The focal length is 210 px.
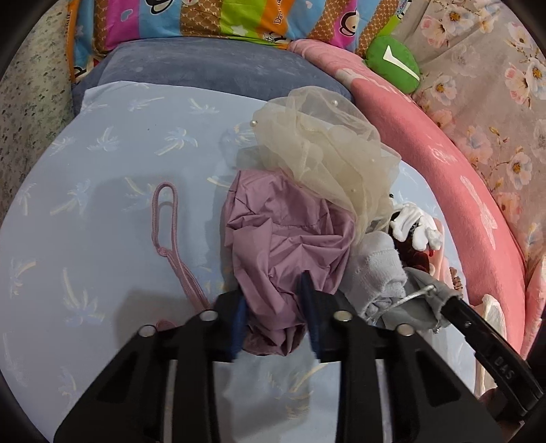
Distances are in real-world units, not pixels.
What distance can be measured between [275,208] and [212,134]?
0.136 metres

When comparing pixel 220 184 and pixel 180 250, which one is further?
pixel 220 184

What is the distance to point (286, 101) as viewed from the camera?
5.29 inches

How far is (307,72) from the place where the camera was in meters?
0.520

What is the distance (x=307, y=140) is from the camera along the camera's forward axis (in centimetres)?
13.5

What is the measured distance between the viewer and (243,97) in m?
0.284

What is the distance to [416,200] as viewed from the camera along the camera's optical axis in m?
0.300

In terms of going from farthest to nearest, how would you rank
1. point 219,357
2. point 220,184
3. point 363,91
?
1. point 363,91
2. point 220,184
3. point 219,357

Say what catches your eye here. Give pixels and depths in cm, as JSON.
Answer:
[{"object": "mauve bag", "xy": [286, 239], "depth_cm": 12.9}]

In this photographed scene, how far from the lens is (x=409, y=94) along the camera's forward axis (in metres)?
0.870

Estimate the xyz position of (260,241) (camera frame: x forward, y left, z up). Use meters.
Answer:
(0.112, 0.010, -0.010)

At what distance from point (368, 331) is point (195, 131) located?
24.2cm

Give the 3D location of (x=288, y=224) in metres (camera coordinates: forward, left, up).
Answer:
(0.145, -0.008, -0.001)

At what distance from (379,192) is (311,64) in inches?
27.49

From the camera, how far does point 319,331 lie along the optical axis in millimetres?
71

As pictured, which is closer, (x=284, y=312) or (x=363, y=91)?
(x=284, y=312)

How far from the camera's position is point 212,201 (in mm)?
169

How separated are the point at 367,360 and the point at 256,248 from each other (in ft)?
0.247
